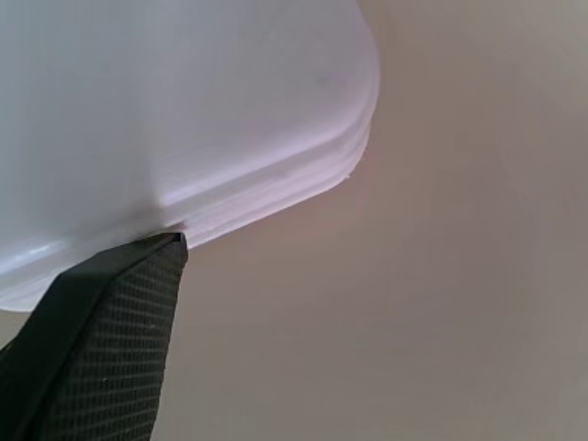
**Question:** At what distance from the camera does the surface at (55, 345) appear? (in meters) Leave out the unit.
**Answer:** 0.064

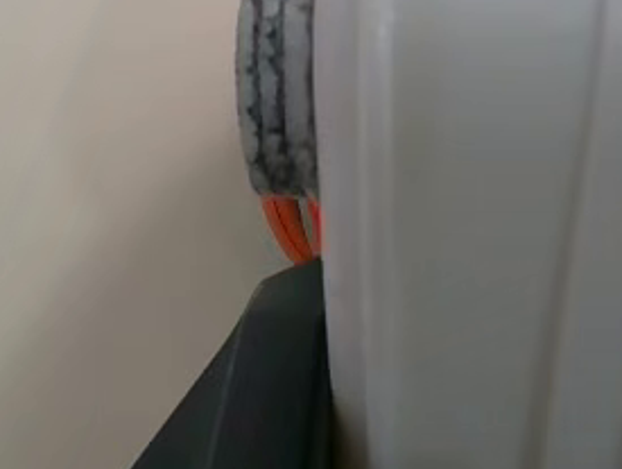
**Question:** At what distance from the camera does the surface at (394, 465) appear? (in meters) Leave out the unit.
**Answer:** 0.062

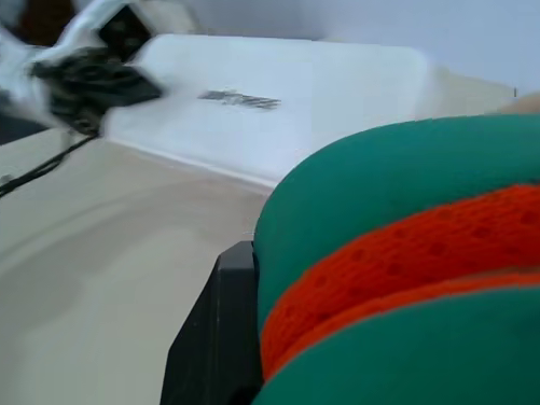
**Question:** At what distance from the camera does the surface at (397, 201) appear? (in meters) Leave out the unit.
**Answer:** 0.064

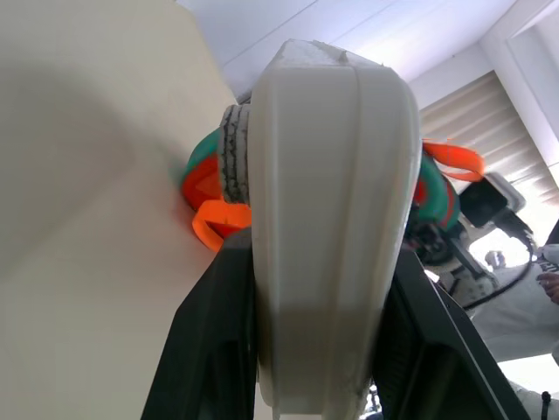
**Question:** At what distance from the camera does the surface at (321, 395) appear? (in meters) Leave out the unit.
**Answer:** 0.075

